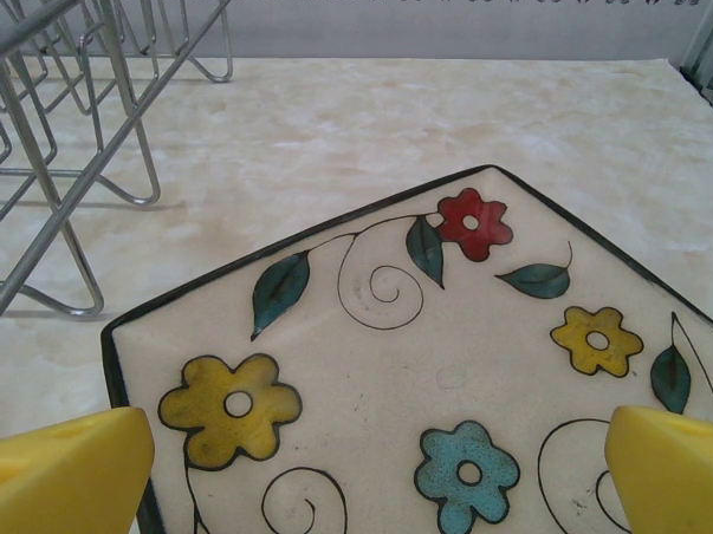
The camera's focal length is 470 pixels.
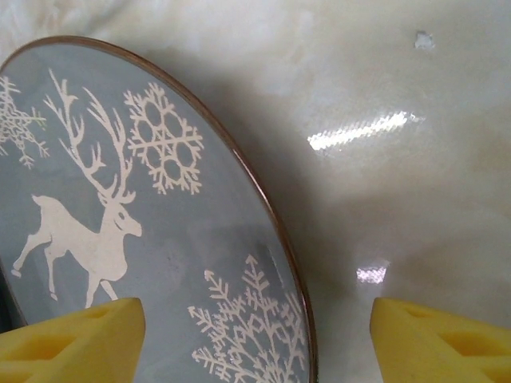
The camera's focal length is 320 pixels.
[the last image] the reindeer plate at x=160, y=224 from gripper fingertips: 60 mm
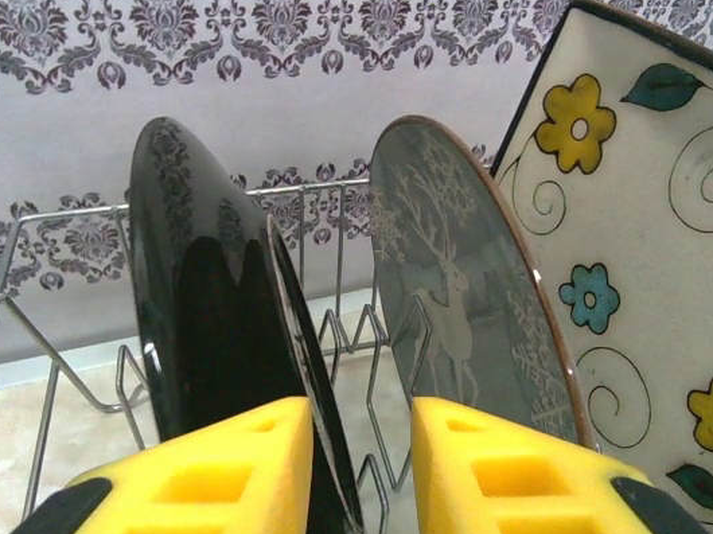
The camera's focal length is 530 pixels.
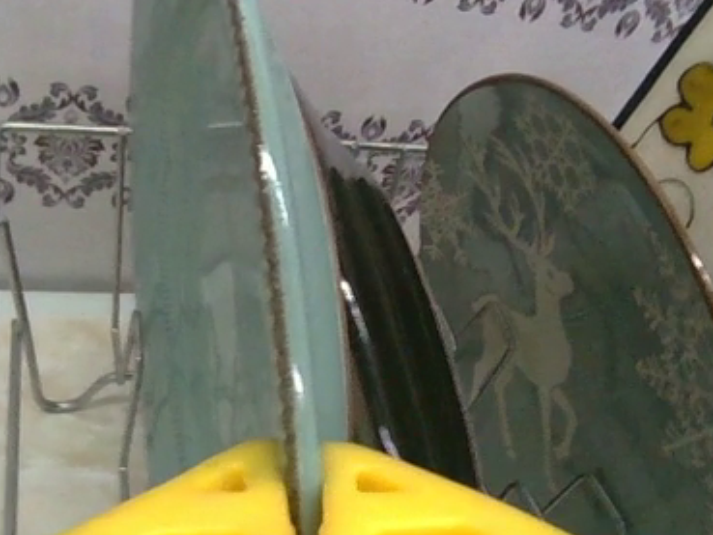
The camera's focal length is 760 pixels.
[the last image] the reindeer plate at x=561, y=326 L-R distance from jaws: 98 mm right
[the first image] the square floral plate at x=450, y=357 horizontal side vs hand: right
